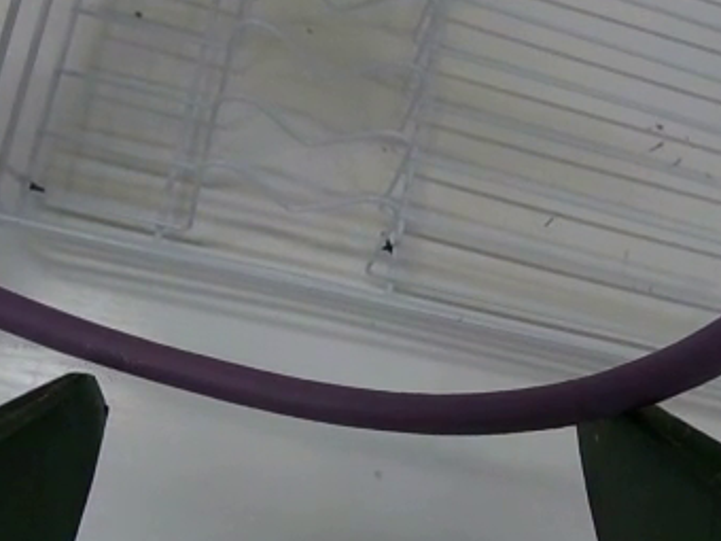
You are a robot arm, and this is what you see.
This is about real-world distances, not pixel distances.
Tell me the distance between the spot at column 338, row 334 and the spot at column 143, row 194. ~0.116 m
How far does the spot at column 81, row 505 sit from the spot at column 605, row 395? ~0.090 m
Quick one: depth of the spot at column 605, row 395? ~0.123 m
